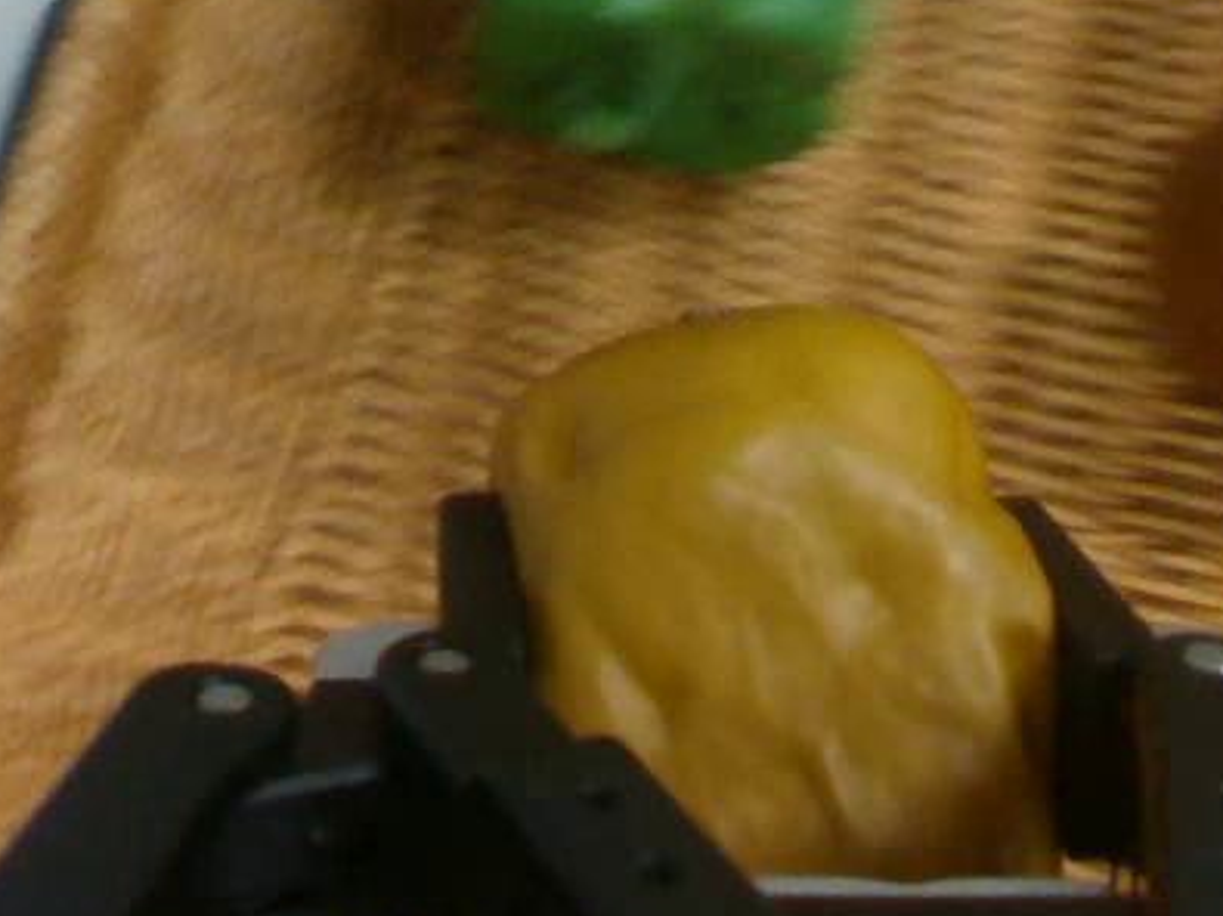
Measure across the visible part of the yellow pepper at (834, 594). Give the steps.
Physical size ≈ 4.2 cm
Endpoints: (534, 610), (1047, 583)
Size in the image = sqrt((1047 - 534)^2 + (610 - 583)^2) = 514 px
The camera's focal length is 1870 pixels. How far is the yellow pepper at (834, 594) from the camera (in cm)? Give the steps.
Depth = focal length * physical size / size in the image = 1870 * 4.2 / 514 = 15.3 cm
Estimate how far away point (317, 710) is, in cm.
13.6
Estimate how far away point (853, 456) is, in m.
0.158
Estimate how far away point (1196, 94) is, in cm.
34.1
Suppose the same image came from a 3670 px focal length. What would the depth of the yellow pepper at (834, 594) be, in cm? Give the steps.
Depth = focal length * physical size / size in the image = 3670 * 4.2 / 514 = 30.0 cm
